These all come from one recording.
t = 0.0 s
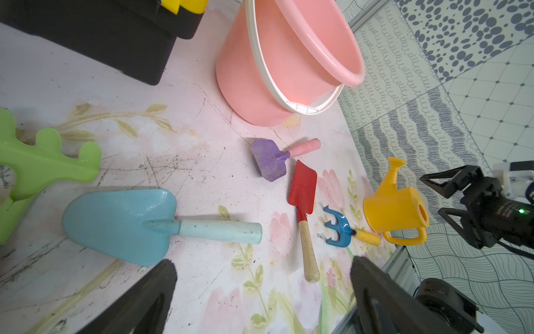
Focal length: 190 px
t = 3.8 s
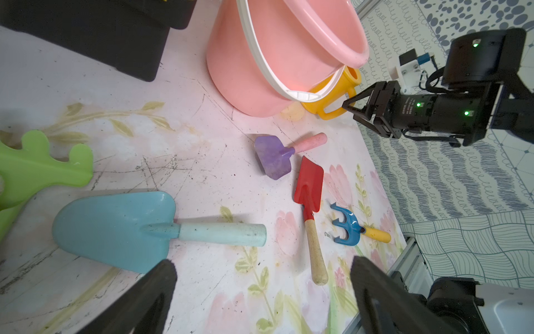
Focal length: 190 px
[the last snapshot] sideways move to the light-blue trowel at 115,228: Left: 136 mm
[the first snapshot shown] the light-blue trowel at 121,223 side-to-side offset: Left: 139 mm
